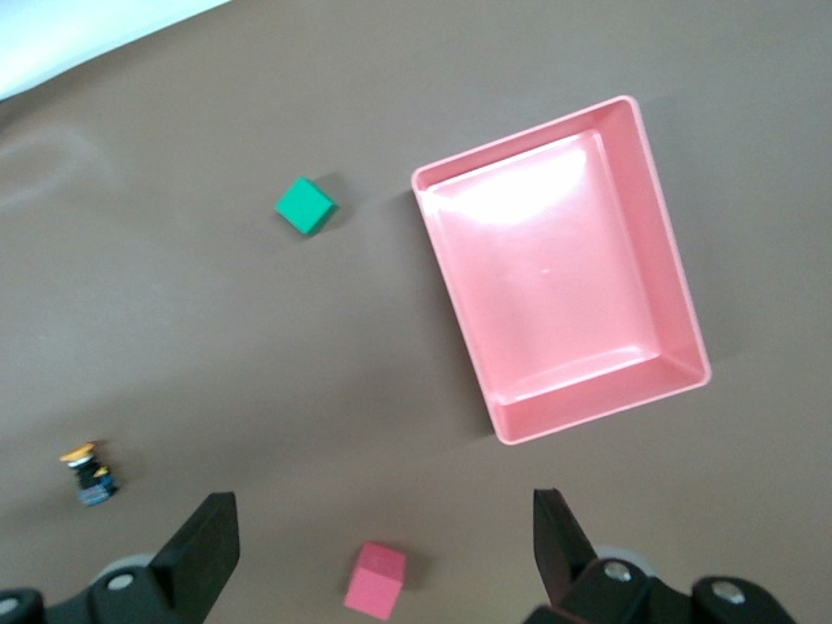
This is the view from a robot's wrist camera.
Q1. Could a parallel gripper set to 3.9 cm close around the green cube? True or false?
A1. false

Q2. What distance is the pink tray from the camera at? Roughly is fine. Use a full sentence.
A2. Relative to the camera, the pink tray sits at a depth of 62 cm.

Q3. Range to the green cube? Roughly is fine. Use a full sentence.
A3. In this image, the depth of the green cube is roughly 59 cm.

